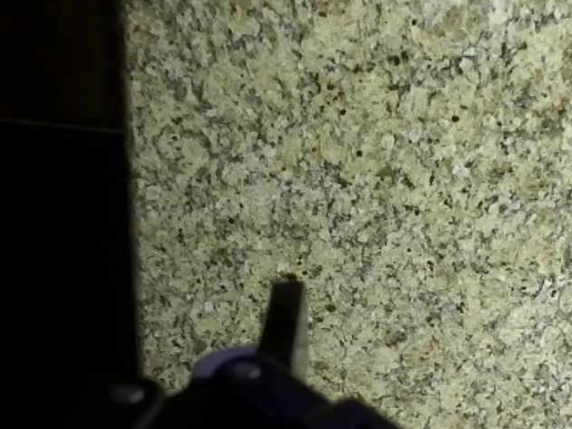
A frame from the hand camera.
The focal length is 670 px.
Which one is less deep in the scene, the counter located at (417, 143) or the spot at pixel (192, 393)?
A: the spot at pixel (192, 393)
B: the counter located at (417, 143)

A

Give the depth of the spot at pixel (304, 182) relative to the camera.
A: 1.01 meters
B: 0.51 meters

B

If I'm looking through this camera, how far away is the spot at pixel (228, 74)?
A: 0.30 meters
B: 0.18 meters
C: 0.49 meters

C

What's the length of the vector from the counter located at (417, 143) to the spot at pixel (359, 228)?
A: 0.08 meters
B: 0.04 meters

A

How much distance separates the camera from the spot at pixel (359, 228)?
A: 0.26 meters
B: 0.37 meters
C: 0.52 meters
D: 0.18 meters

C

What's the distance to the spot at pixel (528, 263) from the camera position?
A: 0.51 meters
B: 0.27 meters
C: 0.96 meters
D: 0.14 meters

A

The spot at pixel (467, 202): less than 0.2 meters from camera?
A: Yes
B: No

B

is the spot at pixel (307, 186) further away than 0.3 meters from cam
A: Yes
B: No

A

